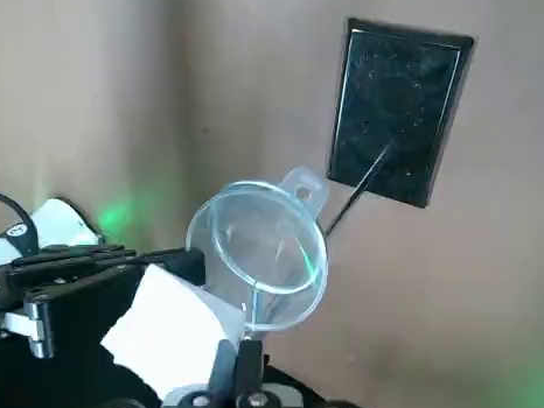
Give the pixel coordinates of the filter paper. Write unknown for anything that's not in the picture. (x=171, y=328)
